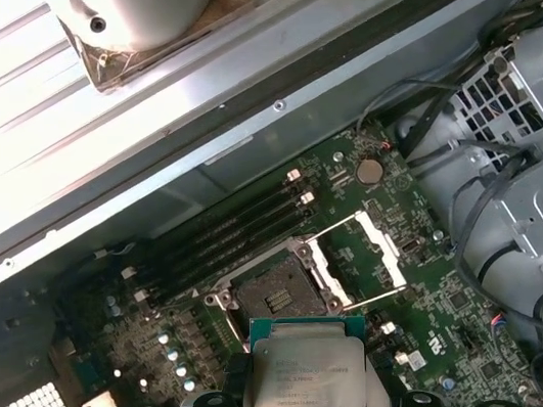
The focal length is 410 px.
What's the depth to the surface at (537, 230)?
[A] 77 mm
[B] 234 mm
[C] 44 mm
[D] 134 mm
[B] 234 mm
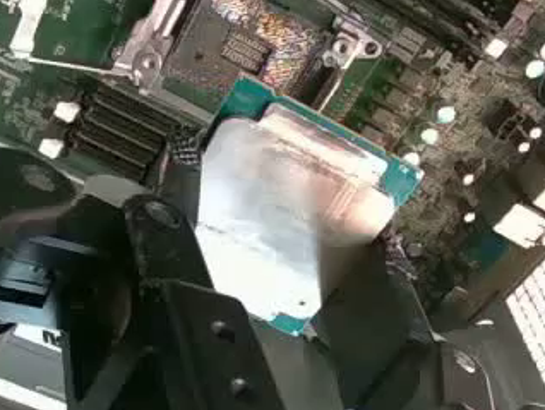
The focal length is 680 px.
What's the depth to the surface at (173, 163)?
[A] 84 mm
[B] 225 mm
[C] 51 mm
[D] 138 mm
[D] 138 mm
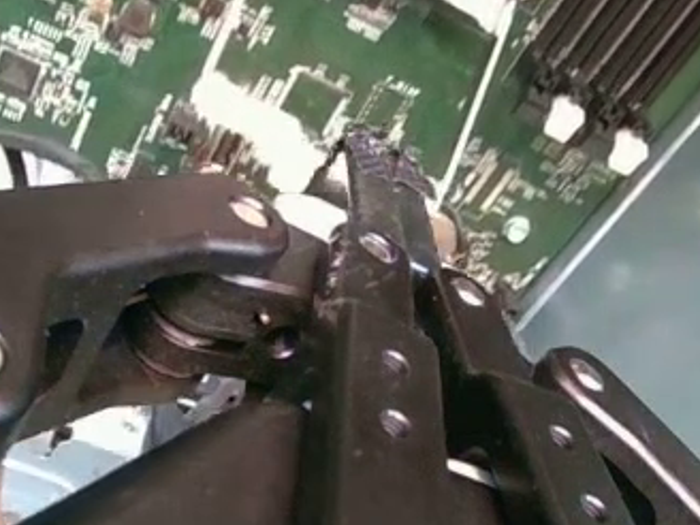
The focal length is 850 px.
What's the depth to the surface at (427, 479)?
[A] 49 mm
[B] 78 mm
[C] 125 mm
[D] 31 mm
[B] 78 mm
